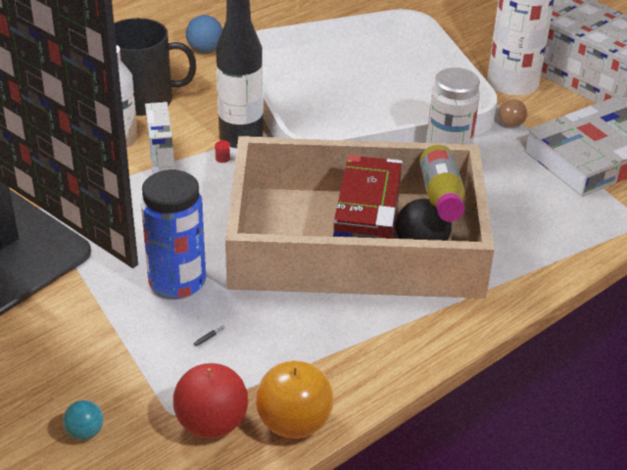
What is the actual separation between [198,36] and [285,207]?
37.9cm

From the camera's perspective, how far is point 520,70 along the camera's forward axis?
160.9 centimetres

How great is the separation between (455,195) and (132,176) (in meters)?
0.439

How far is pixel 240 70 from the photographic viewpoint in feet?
4.721

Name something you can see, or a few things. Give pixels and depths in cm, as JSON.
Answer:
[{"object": "jar", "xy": [173, 233], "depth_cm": 122.4}, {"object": "cap", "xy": [222, 152], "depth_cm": 148.1}]

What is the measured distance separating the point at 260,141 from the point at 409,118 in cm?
26.9

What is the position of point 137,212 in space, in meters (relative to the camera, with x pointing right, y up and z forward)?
(-0.219, 0.027, 1.410)

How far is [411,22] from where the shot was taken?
5.750ft

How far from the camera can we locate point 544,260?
4.458 ft

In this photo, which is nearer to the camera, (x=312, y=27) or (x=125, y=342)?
(x=125, y=342)

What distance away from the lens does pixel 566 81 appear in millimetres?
1647

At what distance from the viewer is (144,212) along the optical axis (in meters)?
1.224

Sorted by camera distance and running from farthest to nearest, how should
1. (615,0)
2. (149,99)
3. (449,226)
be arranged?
(615,0) → (149,99) → (449,226)

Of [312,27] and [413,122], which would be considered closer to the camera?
[413,122]

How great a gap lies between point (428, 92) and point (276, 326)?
52.2cm

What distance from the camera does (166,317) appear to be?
1269 millimetres

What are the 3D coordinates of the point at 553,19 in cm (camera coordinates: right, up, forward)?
(34.6, 31.2, 163.1)

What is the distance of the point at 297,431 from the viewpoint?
110.7cm
